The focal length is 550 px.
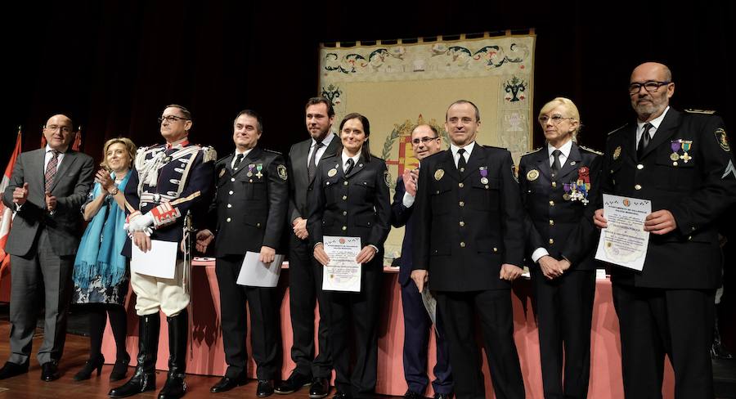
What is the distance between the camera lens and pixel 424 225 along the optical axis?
274cm

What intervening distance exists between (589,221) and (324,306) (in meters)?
1.50

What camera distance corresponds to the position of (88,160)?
149 inches

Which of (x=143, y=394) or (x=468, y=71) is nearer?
(x=143, y=394)

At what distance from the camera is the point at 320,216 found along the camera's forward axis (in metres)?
3.15

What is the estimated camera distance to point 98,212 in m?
3.62

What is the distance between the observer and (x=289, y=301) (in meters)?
3.55

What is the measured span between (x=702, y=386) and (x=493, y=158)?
1.28 m

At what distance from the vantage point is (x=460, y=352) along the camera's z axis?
8.61 ft

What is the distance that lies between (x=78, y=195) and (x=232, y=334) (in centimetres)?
142

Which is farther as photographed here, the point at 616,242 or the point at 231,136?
the point at 231,136

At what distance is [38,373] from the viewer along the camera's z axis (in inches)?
142

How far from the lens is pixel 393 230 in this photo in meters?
5.49

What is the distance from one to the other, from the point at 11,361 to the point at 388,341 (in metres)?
2.45

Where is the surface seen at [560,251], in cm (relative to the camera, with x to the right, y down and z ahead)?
(93, 25, 266)

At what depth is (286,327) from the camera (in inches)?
140

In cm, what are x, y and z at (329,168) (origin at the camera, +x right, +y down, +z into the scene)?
(-22, -18, 316)

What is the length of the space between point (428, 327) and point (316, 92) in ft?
11.2

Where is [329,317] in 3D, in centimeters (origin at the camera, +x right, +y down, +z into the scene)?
(-21, 67, 311)

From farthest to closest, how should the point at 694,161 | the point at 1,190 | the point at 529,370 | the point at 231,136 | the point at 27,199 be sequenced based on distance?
the point at 231,136 → the point at 1,190 → the point at 27,199 → the point at 529,370 → the point at 694,161

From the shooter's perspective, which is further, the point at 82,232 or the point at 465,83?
the point at 465,83

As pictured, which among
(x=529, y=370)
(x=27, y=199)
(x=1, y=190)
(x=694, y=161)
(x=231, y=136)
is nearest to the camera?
(x=694, y=161)

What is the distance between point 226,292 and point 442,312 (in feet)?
4.55
